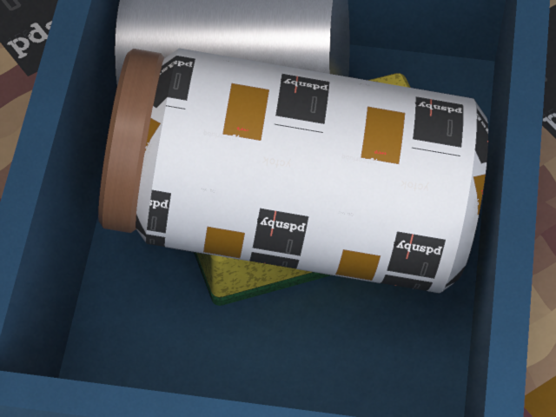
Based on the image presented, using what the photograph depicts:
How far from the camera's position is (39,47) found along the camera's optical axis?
0.868 m

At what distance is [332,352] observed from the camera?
2.509 ft

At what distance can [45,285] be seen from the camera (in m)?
0.702

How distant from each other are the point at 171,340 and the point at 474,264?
14.1 centimetres

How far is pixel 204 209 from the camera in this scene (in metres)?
0.680

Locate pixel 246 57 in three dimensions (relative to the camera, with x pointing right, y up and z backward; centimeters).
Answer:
(-1.3, 6.3, -74.2)

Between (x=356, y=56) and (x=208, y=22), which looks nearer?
(x=208, y=22)

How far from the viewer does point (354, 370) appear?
0.760m

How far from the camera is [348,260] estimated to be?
692 mm

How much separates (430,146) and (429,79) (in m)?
0.182

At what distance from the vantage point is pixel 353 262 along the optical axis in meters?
0.693

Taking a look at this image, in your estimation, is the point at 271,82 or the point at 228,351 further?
the point at 228,351

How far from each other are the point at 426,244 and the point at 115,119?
129mm

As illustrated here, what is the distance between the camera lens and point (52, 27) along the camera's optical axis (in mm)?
716

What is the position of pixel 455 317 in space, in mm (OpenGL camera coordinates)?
(78, -48, -776)

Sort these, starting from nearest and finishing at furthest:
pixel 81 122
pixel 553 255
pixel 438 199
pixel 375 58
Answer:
pixel 438 199
pixel 81 122
pixel 553 255
pixel 375 58

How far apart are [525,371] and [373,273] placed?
9.4 cm
